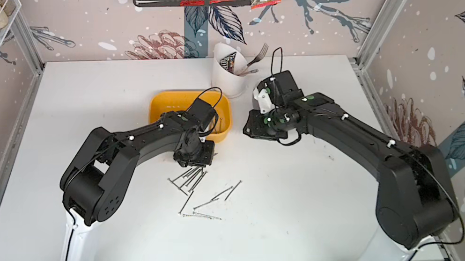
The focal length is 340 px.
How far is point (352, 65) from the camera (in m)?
1.237
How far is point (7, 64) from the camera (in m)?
1.106
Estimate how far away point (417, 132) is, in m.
0.998
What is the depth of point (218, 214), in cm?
89.5
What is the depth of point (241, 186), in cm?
93.7
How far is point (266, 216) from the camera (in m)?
0.898
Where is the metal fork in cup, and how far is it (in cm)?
(262, 54), 106.3 cm
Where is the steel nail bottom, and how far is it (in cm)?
(184, 214), 88.5 cm
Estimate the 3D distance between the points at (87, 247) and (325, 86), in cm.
94.5
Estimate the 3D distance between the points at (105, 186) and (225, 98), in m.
0.591
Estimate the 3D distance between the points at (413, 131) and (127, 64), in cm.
95.5
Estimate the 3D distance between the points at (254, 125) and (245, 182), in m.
0.207
